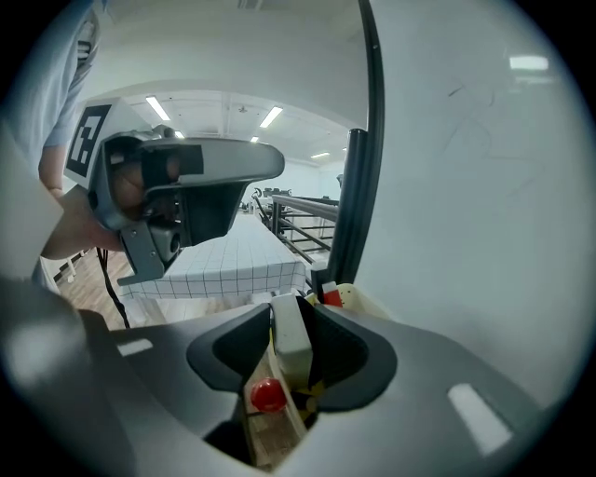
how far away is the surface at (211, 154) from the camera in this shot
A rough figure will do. 3 in
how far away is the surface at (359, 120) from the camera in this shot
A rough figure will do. 65 in
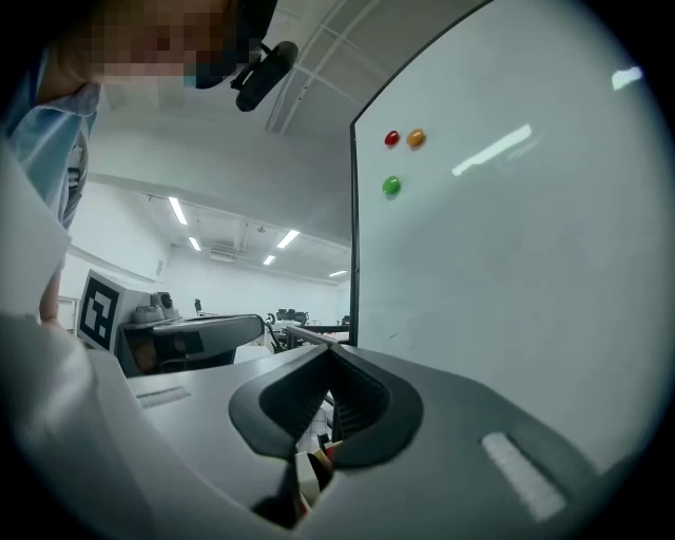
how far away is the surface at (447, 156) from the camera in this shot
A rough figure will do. 5 in
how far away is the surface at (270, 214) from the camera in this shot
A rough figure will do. 65 in
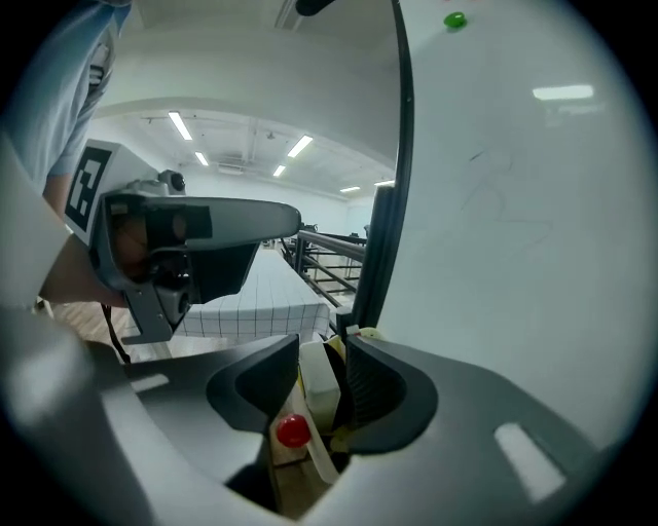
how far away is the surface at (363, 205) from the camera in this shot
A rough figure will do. 190 in
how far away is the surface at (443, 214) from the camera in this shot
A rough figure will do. 4 in
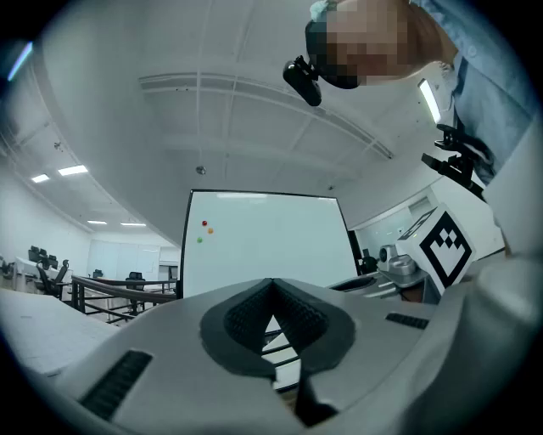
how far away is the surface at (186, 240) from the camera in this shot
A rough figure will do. 25 in
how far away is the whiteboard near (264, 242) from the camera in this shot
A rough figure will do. 30 in
